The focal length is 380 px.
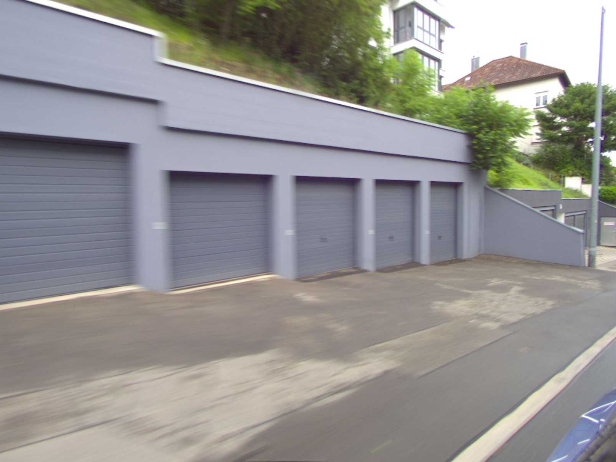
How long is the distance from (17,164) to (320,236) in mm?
6314

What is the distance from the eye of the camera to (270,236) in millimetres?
8423

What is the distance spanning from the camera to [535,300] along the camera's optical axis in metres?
7.76

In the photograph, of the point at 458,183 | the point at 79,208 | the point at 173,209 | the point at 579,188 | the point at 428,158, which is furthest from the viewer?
the point at 579,188

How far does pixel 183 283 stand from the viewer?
7.06 meters

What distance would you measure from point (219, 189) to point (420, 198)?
23.6 feet

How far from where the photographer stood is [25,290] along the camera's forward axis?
5398 millimetres

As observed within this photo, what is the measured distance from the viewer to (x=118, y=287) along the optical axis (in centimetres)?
625

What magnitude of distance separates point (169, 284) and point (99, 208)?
69.5 inches

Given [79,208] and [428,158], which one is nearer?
[79,208]

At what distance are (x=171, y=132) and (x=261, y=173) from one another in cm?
218

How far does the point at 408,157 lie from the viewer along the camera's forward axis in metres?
11.6

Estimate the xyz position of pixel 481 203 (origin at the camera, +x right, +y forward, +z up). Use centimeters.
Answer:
(670, 1520, 103)

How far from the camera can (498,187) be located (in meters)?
15.5

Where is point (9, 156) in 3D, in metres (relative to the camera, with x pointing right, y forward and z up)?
(-4.23, 5.19, 1.02)

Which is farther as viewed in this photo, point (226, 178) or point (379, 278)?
point (379, 278)

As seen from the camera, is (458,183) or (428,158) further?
(458,183)

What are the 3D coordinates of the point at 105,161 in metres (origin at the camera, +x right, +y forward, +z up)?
(-3.32, 6.08, 1.10)

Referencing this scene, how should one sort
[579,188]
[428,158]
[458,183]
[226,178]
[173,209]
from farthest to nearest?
[579,188]
[458,183]
[428,158]
[226,178]
[173,209]

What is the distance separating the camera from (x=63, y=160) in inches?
222

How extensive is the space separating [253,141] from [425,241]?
23.4ft

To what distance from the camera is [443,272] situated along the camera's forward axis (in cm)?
1073

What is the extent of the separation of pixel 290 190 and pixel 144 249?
3.40m
